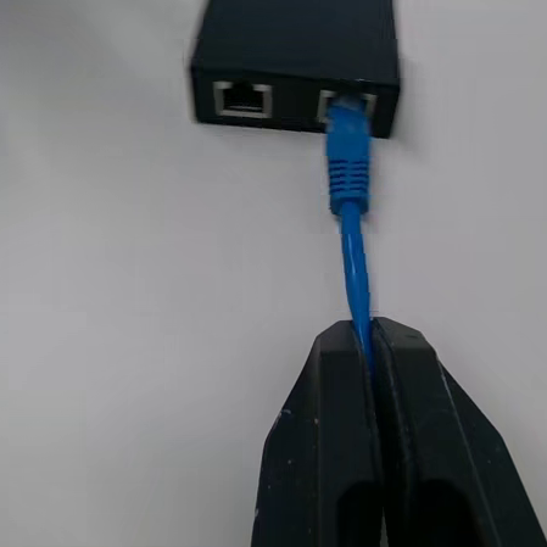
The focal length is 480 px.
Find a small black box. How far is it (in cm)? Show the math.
Position in the image: (273, 60)
Opposite edges: (190, 68), (398, 68)
Size in the image = 398 - 190 = 208 px
Real size ~ 5.5 cm
Depth = focal length * real size / size in the image = 480 * 5.5 / 208 = 12.7 cm
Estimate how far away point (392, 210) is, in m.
0.128
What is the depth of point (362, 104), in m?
0.130
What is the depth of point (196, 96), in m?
0.128
